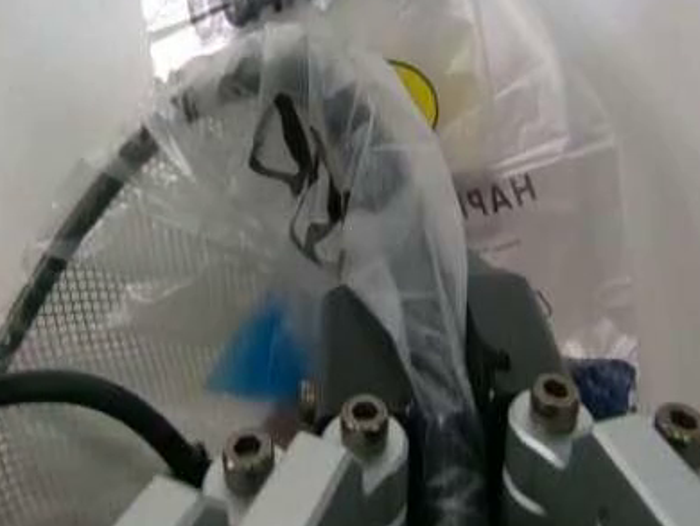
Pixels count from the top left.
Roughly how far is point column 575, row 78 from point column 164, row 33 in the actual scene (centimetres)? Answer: Best guess: 29.2 cm.
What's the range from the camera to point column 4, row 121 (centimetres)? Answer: 53.5 cm from the camera.
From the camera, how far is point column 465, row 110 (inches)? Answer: Around 14.6 in.
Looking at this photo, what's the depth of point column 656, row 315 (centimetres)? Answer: The depth is 44.3 cm.
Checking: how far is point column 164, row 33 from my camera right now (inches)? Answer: It's about 17.1 in away.
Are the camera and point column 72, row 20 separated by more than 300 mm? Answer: yes
